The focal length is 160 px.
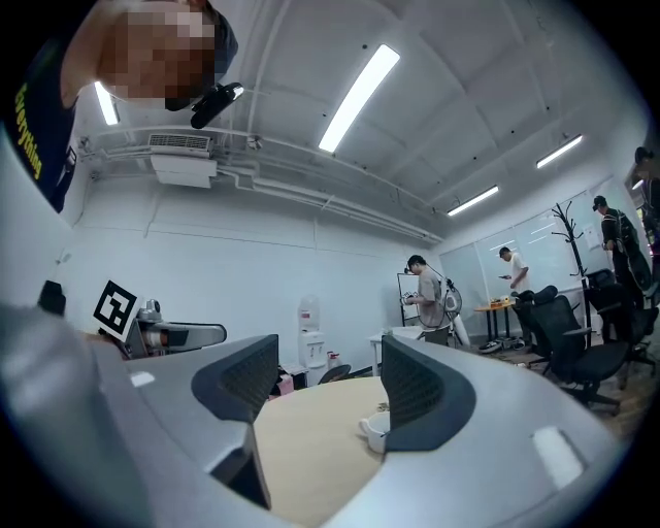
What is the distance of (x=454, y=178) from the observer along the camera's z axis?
111.30 inches

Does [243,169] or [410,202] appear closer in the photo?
[243,169]

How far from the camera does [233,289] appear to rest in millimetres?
1836

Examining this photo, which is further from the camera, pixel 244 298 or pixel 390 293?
pixel 390 293

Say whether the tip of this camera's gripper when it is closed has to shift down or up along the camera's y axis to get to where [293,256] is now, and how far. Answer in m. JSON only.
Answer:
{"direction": "up", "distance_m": 0.133}

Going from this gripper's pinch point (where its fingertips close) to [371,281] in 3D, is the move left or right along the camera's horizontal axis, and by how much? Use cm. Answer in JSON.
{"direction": "right", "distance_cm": 82.5}

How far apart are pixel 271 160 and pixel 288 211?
86.9cm

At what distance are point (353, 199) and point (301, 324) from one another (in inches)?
102.51

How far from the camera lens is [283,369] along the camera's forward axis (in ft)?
4.805

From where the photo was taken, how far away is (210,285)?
1.718 meters

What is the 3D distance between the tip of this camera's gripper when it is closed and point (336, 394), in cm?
76.8

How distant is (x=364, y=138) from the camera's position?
224.8 cm

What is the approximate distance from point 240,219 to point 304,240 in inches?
41.75

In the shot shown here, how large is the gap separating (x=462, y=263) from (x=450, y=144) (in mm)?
3047

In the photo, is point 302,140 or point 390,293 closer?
point 302,140

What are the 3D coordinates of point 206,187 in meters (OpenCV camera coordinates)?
(-1.819, -1.105, 1.842)

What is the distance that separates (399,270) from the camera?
3447 mm

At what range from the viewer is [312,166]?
2306 millimetres

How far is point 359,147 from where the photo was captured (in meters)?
2.430

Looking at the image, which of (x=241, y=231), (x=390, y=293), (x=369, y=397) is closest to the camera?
(x=369, y=397)

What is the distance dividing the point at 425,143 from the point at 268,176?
104.62 inches

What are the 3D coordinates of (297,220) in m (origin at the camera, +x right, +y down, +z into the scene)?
(-0.544, -0.708, 2.598)

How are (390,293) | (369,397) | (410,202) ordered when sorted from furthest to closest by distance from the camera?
(410,202) > (390,293) > (369,397)

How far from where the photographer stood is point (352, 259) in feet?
9.447

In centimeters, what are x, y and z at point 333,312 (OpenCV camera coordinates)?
(6.7, 80.7, 237.7)

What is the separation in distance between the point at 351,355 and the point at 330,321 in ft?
2.236

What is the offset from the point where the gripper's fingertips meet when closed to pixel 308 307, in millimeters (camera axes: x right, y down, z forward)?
(-263, 560, 1902)
